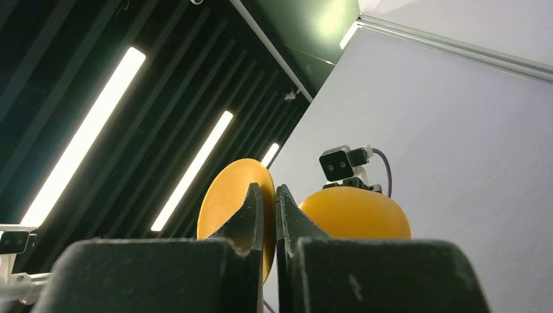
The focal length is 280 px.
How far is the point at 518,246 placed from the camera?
2.194 feet

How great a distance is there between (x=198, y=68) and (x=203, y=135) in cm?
55.5

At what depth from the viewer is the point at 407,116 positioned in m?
0.846

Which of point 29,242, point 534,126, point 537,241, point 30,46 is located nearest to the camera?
point 29,242

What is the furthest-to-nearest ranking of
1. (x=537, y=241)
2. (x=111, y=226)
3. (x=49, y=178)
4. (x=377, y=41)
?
(x=111, y=226), (x=49, y=178), (x=377, y=41), (x=537, y=241)

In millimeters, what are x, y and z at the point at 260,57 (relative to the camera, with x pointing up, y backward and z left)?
(789, -2227, 116)

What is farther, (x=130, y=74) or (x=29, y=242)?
(x=130, y=74)

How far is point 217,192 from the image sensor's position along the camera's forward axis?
0.557 feet

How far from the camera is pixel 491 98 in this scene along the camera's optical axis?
29.87 inches

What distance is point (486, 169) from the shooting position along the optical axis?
0.729m

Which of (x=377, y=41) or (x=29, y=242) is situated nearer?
(x=29, y=242)

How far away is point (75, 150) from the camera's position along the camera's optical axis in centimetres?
157.3

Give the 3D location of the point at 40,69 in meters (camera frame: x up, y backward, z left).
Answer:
(0.428, -1.359, 1.143)

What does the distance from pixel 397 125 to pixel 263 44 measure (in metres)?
1.502

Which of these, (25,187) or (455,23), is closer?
(455,23)

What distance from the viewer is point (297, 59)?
7.753 ft

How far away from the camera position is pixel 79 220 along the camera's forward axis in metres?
1.832

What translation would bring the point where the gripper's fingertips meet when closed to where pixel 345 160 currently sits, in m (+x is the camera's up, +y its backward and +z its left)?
(0.012, -0.232, -0.097)

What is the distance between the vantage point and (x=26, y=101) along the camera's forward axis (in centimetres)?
137.8

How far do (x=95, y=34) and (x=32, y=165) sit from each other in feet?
2.705

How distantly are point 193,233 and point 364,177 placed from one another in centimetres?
265.8

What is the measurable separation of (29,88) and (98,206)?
0.848 meters

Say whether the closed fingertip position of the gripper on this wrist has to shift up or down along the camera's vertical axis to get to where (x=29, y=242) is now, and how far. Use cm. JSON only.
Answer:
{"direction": "down", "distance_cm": 14.9}

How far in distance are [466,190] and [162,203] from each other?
83.41 inches

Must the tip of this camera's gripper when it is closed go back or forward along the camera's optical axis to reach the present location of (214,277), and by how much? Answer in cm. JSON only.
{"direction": "back", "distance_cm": 11.7}

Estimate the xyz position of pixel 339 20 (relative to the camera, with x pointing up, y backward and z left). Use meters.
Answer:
(0.907, -1.858, -0.426)

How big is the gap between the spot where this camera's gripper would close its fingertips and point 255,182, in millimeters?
11
